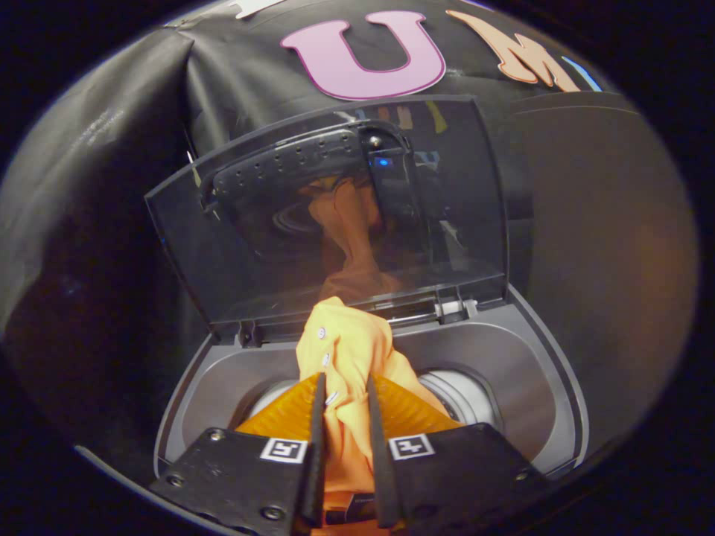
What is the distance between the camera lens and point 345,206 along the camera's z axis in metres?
0.191

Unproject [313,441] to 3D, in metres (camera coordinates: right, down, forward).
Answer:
(-0.016, 0.072, 0.066)

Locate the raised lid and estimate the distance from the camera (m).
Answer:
[284, 246], 0.210 m

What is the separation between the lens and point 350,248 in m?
0.210

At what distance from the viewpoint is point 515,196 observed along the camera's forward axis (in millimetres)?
405

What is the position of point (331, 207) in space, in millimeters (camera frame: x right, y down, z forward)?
(-20, -56, 191)

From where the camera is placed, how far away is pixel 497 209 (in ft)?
0.617

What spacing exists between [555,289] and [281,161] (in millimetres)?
283

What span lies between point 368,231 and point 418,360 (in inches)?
5.82

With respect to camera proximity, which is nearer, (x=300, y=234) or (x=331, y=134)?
(x=331, y=134)

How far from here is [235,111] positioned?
34.3 cm

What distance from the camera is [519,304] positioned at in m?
0.188

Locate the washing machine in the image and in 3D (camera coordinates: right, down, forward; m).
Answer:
(522, 372), at (0.137, 0.096, 0.148)

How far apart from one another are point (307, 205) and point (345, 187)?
3.6 cm

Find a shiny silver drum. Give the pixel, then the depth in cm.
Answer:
(467, 394), 18.8 cm

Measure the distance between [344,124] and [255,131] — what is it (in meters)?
0.076

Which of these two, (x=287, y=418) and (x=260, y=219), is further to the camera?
(x=260, y=219)

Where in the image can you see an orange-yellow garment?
(347,365)

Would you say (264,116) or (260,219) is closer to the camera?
(260,219)

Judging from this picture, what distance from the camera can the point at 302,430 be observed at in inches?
2.89

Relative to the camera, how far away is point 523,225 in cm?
43.2
